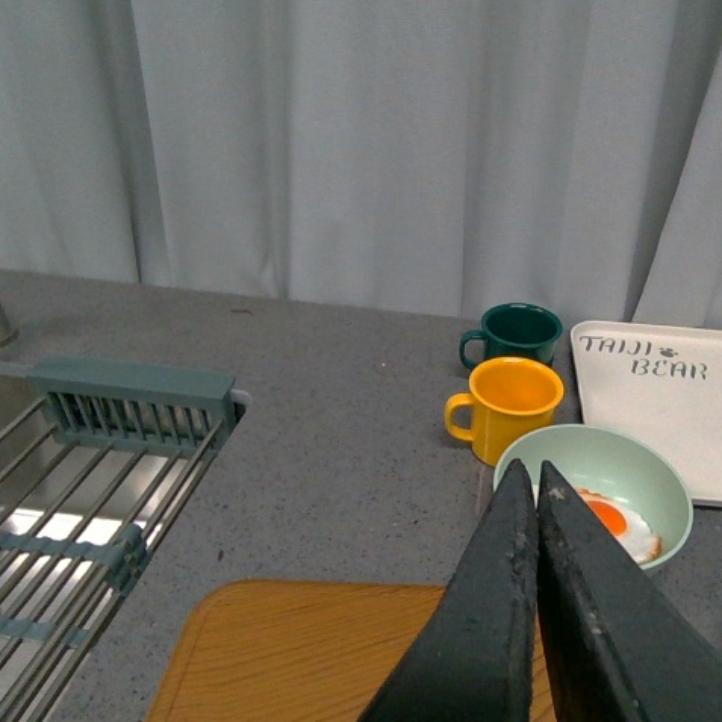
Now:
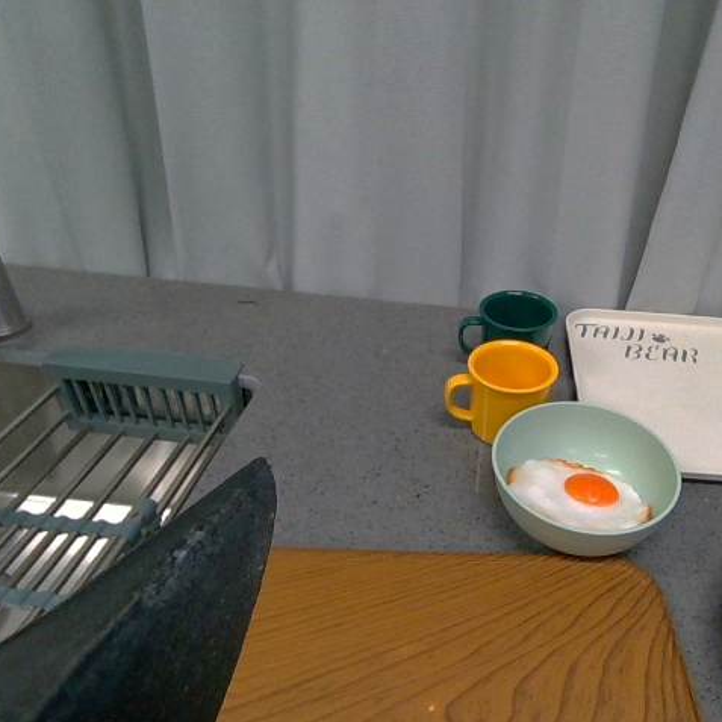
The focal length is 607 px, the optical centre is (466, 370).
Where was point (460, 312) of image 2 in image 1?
[462, 323]
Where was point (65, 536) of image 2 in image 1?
[48, 558]
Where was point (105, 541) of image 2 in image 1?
[88, 564]
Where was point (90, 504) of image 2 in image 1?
[78, 519]
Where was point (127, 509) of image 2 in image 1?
[114, 528]
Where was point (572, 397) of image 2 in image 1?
[577, 414]
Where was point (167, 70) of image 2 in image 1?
[158, 71]
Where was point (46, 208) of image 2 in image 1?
[34, 211]
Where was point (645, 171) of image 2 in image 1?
[655, 180]
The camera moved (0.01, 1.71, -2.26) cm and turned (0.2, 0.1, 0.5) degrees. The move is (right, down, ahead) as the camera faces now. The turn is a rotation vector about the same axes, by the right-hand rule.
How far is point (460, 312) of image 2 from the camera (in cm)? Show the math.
Match in image 1: (462, 323)
Lens distortion: small
With the camera's turn undone = (462, 323) rotated by (-0.2, -0.1, -0.5) degrees = (461, 325)
Parallax in y = 325 - 312 = 13 px
Pixels from centre = 325 - 370 = -45 px
Depth = (focal length * move down - pixels from centre * move ahead) / parallax = (607 * 1.71 - (-45) * (-2.26)) / 13 = (1037.97 - 101.7) / 13 = 936.27 / 13 = 72.0 cm
